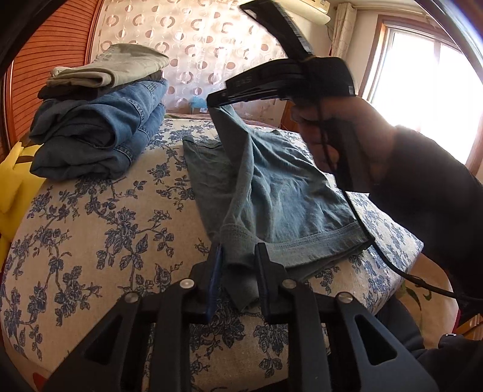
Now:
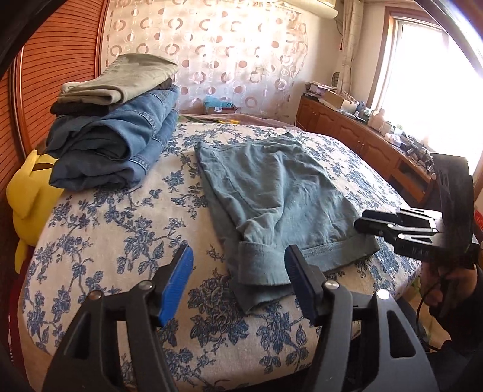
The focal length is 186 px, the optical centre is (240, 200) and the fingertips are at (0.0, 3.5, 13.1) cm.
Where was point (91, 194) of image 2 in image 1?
[72, 185]
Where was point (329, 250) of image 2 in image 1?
[325, 238]
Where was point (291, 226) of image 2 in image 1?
[284, 217]
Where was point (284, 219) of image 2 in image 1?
[276, 210]
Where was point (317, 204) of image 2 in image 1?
[309, 197]
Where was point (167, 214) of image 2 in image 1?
[152, 206]
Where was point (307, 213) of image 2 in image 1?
[299, 205]
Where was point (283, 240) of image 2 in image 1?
[276, 230]
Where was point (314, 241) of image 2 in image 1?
[307, 232]
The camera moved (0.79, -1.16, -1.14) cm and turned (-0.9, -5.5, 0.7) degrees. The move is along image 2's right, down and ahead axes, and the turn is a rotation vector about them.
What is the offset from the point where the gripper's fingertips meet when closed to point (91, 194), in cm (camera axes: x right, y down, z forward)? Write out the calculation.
In image 1: (72, 185)
Lens distortion: too large to triangulate
Estimated depth ~ 19.3 cm
Right of the camera ~ -20.3 cm
Down from the camera ~ -0.8 cm
Offset = (right, down, depth) - fingertips = (-20.3, -0.8, 19.3) - (0.0, 3.5, 13.1) = (-20.3, -4.3, 6.2) cm
Would the fingertips close on that exact spot? no
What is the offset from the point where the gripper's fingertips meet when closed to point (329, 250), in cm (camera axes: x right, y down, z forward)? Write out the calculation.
In image 1: (325, 238)
Lens distortion: too large to triangulate
Estimated depth ~ 17.8 cm
Right of the camera ~ 9.6 cm
Down from the camera ~ 5.3 cm
Offset = (right, down, depth) - fingertips = (9.6, 5.3, 17.8) - (0.0, 3.5, 13.1) = (9.6, 1.8, 4.7) cm
Would the fingertips close on that exact spot? no
